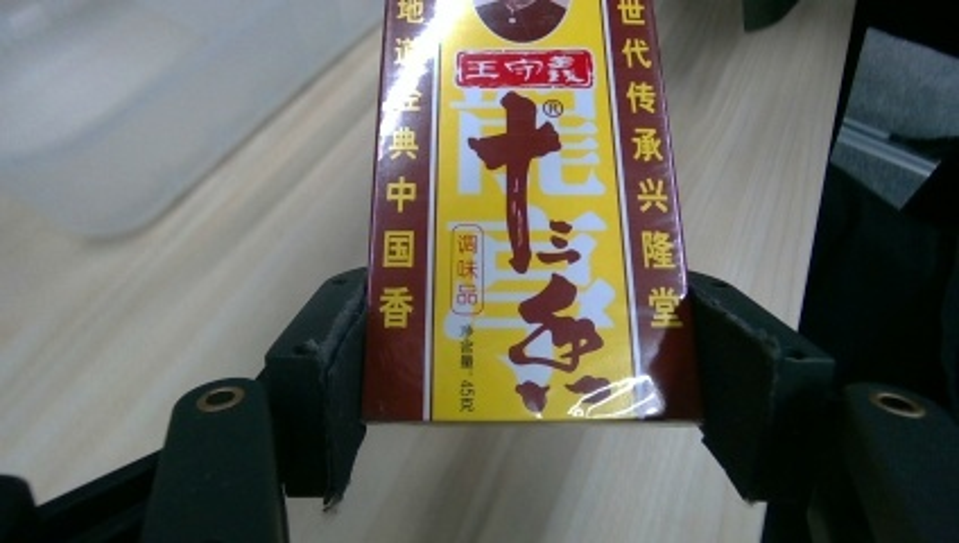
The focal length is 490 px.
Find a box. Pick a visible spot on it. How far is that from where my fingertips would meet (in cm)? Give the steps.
Where the fingertips would meet: pixel (521, 304), depth ≈ 11.4 cm
Box: pixel (530, 329), depth ≈ 8.4 cm
Forward = object depth - fingertip depth = 8.4 - 11.4 = -3.0 cm
Right of the fingertips ≈ -0.1 cm
Down from the fingertips ≈ 0.2 cm
Total distance = sqrt(forward^2 + right^2 + down^2) = sqrt((-3.0)^2 + (-0.1)^2 + 0.2^2) = 3.0 cm
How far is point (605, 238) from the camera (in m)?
0.09
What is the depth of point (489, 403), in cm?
8.0
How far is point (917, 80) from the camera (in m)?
1.49
